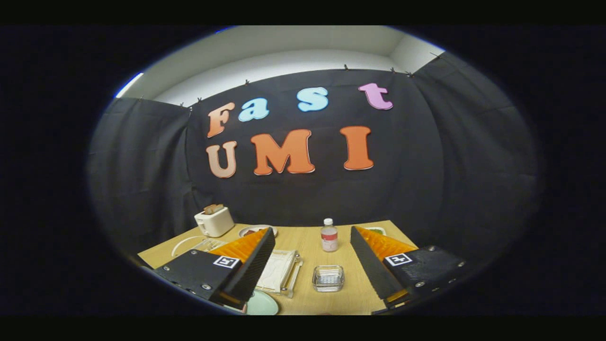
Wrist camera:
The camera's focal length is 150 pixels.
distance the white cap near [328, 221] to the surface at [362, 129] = 52.4 centimeters
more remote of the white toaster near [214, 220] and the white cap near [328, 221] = The white toaster
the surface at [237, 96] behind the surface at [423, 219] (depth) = 11.4 centimeters
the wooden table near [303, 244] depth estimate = 61.0 centimeters
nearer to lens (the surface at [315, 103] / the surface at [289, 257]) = The surface at [289, 257]
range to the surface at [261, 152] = 80.2 centimeters
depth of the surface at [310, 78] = 70.4 centimeters
